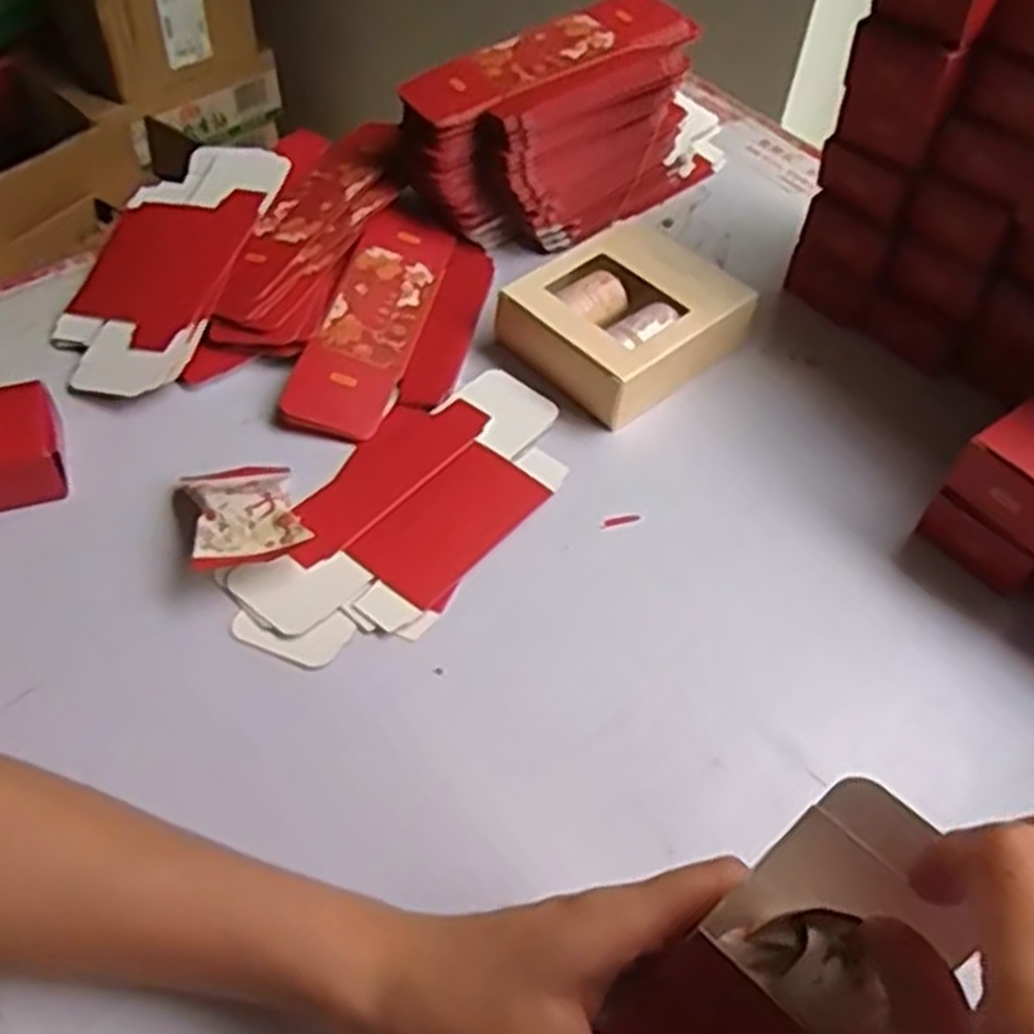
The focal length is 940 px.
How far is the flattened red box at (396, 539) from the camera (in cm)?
43.5
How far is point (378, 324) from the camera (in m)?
0.508
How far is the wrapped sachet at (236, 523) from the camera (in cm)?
41.9
